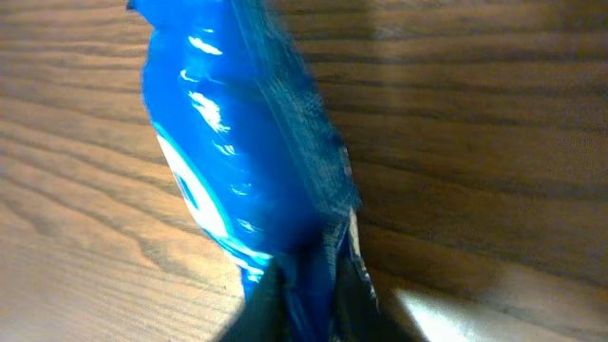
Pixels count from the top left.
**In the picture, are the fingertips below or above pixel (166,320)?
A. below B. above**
B

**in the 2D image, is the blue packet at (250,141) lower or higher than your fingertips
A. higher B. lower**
A

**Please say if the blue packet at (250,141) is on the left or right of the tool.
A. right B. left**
B

